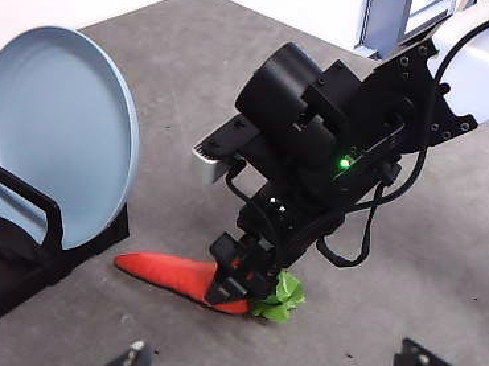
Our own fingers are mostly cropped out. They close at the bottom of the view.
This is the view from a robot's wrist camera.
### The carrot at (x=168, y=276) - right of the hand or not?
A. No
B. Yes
A

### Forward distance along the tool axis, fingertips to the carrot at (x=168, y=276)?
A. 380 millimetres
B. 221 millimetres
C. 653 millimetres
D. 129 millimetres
A

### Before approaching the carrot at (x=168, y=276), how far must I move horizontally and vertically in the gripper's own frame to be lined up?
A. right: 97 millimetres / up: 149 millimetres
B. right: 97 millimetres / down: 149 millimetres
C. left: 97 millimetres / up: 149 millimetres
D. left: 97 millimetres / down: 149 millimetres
D

